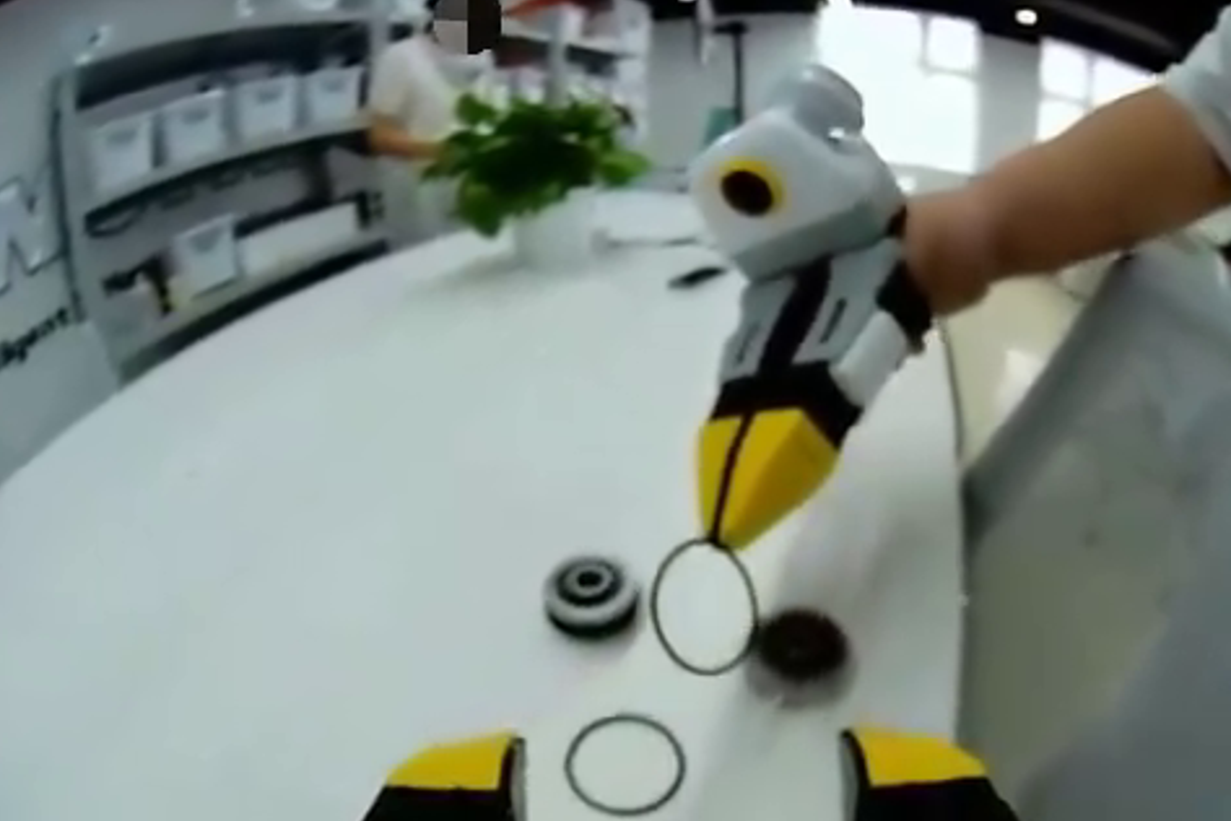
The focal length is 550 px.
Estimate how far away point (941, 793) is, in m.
0.07
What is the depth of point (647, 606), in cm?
25.3
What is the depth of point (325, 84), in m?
1.49
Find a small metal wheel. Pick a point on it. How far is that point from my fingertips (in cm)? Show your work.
Where the fingertips would meet: pixel (690, 740), depth ≈ 11.6 cm
Small metal wheel: pixel (590, 598), depth ≈ 23.3 cm
Ahead = object depth - fingertip depth = 23.3 - 11.6 = 11.7 cm
Right of the fingertips ≈ -4.0 cm
Down from the fingertips ≈ -0.8 cm
Distance = √(ahead² + right² + down²) = √(11.7² + (-4.0)² + (-0.8)²) = 12.4 cm
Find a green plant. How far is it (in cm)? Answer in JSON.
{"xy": [515, 157], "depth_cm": 70.0}
